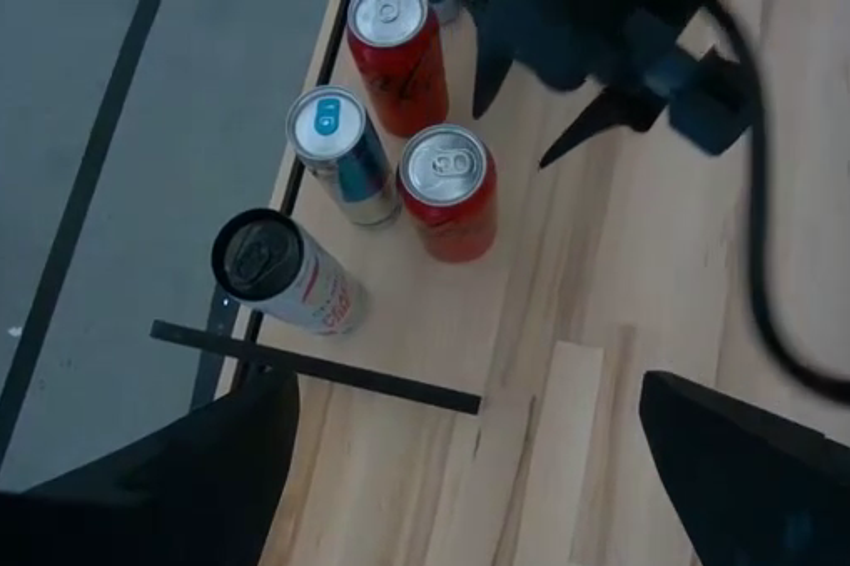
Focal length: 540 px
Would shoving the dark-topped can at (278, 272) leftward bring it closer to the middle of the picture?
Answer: no
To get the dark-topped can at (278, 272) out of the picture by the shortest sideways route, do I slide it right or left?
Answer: left
